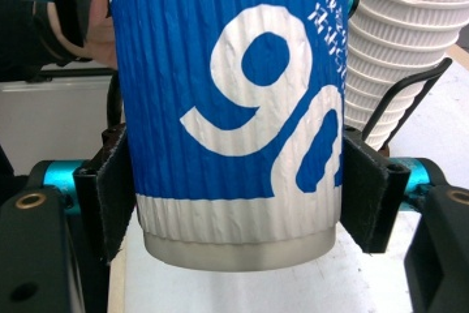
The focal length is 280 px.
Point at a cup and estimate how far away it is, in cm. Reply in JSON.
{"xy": [236, 123], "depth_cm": 7.0}
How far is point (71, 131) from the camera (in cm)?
121.8
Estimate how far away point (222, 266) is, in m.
0.077
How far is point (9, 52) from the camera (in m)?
0.268
